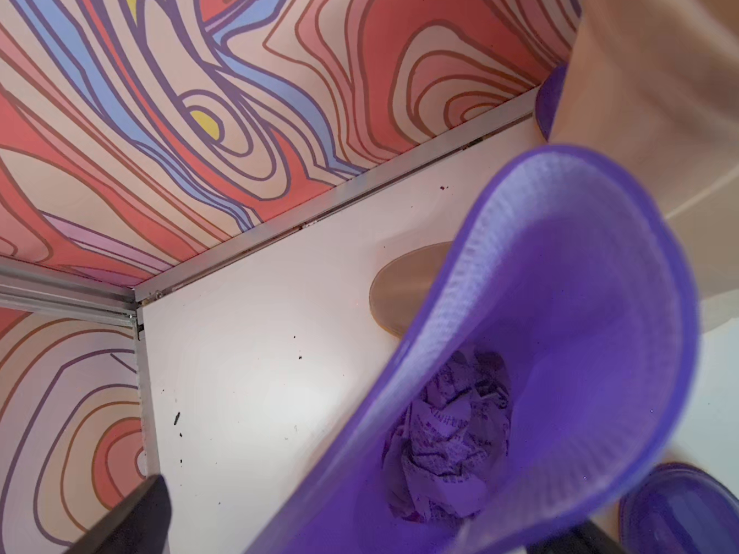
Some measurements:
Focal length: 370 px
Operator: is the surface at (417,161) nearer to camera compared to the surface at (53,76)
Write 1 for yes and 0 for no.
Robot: 0
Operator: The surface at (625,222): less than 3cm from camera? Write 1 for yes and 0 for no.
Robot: 0
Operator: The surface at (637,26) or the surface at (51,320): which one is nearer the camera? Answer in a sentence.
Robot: The surface at (637,26) sits closer.
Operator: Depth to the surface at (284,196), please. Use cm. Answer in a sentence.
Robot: I'd say 40.3cm.
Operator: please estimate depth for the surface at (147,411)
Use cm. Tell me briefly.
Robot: Around 42.8cm.
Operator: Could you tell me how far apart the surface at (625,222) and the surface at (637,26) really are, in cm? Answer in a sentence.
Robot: I'd say 3.7cm.
